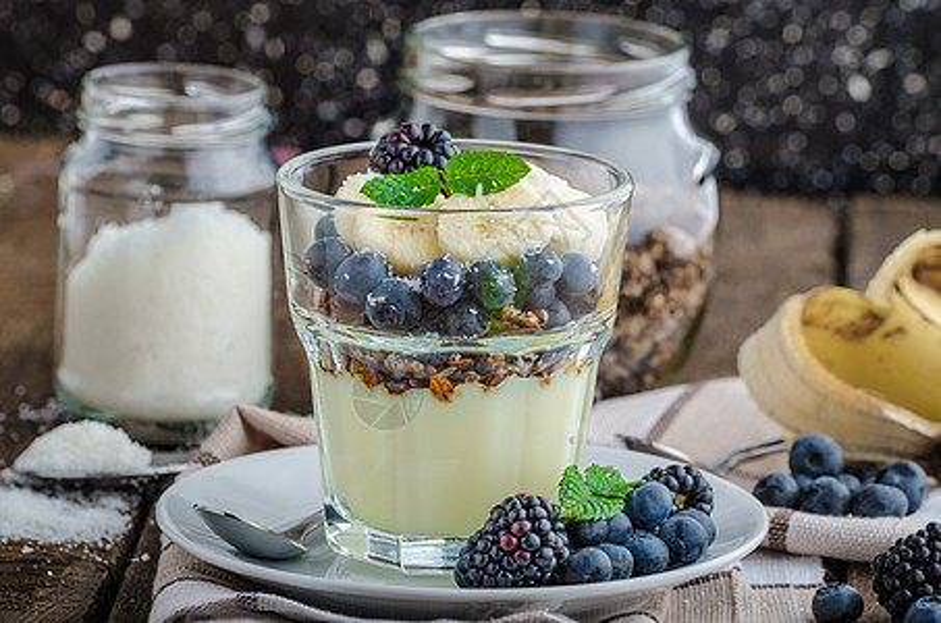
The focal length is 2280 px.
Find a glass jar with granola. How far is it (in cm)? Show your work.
Pixel: (599, 119)
Edge pixels: (495, 11), (703, 306)
Apparent span = √((703 - 495)² + (306 - 11)²) = 361 px
Physical span ≈ 11.7 cm
Distance = focal length × physical span / apparent span = 2280 × 11.7 / 361 = 73.9 cm
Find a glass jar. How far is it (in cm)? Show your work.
Pixel: (167, 250)
Edge pixels: (158, 445), (175, 67)
Apparent span = √((175 - 158)² + (445 - 67)²) = 378 px
Physical span ≈ 11.8 cm
Distance = focal length × physical span / apparent span = 2280 × 11.8 / 378 = 71.2 cm
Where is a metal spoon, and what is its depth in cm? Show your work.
Pixel: (94, 476)
Edge pixels: (5, 474), (185, 466)
Apparent span = √((185 - 5)² + (474 - 466)²) = 180 px
Physical span ≈ 5.2 cm
Distance = focal length × physical span / apparent span = 2280 × 5.2 / 180 = 65.9 cm
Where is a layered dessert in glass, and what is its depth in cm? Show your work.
Pixel: (449, 324)
Edge pixels: (408, 570), (478, 142)
Apparent span = √((478 - 408)² + (570 - 142)²) = 434 px
Physical span ≈ 10.7 cm
Distance = focal length × physical span / apparent span = 2280 × 10.7 / 434 = 56.2 cm
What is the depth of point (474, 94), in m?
0.731
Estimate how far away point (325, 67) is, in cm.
108.0
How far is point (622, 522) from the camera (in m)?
0.556
